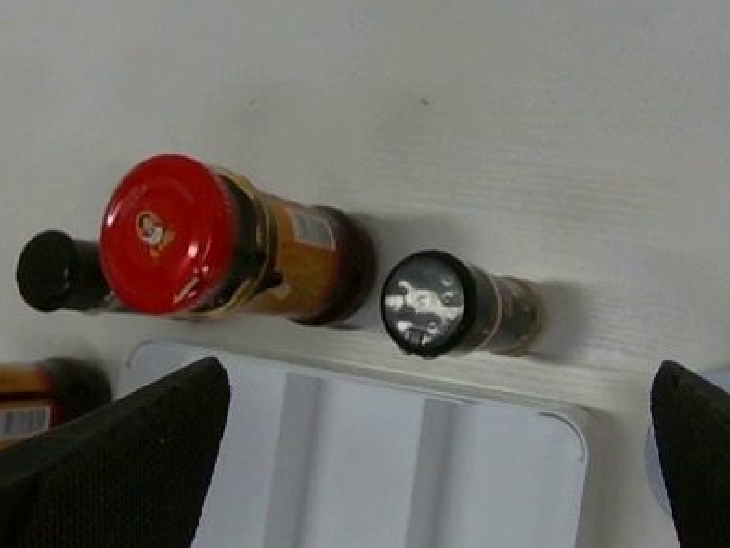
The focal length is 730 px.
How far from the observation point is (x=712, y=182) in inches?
12.79

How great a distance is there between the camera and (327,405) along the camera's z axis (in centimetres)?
40.9

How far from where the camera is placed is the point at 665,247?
1.090ft

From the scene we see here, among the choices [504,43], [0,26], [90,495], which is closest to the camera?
[90,495]

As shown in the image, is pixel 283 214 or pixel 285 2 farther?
pixel 285 2

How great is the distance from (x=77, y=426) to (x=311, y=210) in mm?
266

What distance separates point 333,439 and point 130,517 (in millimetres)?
298

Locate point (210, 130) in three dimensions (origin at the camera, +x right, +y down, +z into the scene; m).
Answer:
(-0.095, -0.090, 0.477)

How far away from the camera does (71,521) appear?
0.098m

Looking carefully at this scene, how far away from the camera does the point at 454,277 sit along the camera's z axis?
0.274 meters

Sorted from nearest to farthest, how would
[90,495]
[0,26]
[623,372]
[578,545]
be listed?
1. [90,495]
2. [578,545]
3. [623,372]
4. [0,26]

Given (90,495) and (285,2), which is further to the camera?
(285,2)

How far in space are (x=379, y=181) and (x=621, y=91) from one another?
0.139 metres

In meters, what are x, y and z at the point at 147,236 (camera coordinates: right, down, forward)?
(-0.086, -0.015, 0.308)

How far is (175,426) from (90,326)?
0.408 m

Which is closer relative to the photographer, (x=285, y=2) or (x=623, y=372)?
(x=623, y=372)

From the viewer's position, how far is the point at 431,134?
0.400 meters

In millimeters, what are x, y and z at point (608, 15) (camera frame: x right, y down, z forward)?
(124, -132, 358)

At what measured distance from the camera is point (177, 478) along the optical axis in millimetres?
130

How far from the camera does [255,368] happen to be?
1.428 ft

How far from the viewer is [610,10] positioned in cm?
35.8

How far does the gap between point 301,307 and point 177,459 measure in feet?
0.771

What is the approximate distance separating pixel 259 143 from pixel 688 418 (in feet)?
1.231
